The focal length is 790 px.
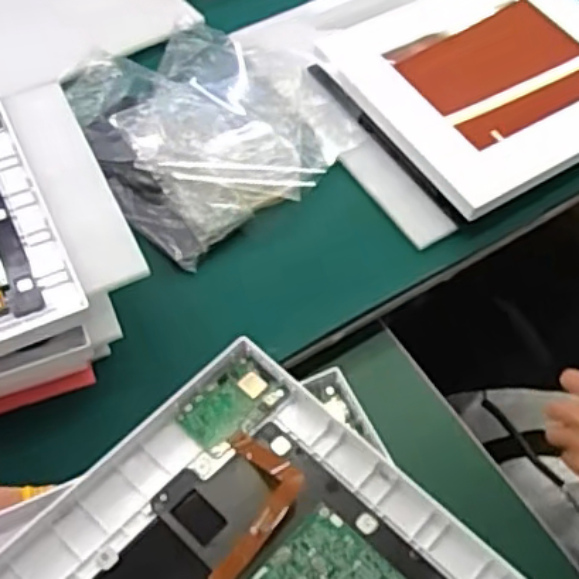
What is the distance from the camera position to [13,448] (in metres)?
0.630

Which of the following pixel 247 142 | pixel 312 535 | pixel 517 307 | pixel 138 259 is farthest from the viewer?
pixel 517 307

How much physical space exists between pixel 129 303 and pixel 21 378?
0.134 metres

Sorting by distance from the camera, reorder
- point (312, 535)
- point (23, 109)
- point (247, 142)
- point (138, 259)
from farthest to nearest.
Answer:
point (247, 142) → point (23, 109) → point (138, 259) → point (312, 535)

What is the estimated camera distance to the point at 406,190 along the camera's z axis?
754 millimetres

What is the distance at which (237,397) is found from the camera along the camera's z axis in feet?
1.679

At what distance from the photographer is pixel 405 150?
2.496ft

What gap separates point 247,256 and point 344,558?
32.5 centimetres

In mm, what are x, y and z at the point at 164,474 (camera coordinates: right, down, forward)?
(-76, 114, 489)

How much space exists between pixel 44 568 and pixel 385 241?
405 millimetres

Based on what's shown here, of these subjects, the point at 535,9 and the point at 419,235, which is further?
the point at 535,9

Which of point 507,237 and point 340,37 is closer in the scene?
point 507,237

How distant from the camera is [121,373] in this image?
66.0 cm

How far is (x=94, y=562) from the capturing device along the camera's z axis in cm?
45.9

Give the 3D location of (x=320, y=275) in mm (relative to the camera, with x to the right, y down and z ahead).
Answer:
(28, -13, 700)

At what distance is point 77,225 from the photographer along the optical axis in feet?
2.104

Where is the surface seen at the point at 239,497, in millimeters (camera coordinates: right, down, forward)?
(-29, 122, 469)

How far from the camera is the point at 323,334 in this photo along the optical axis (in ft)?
2.220

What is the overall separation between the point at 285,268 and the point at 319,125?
178mm

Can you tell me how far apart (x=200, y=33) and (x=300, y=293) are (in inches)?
13.34

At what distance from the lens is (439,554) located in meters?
0.470

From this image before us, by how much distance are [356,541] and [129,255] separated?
286mm

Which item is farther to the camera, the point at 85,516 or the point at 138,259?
the point at 138,259
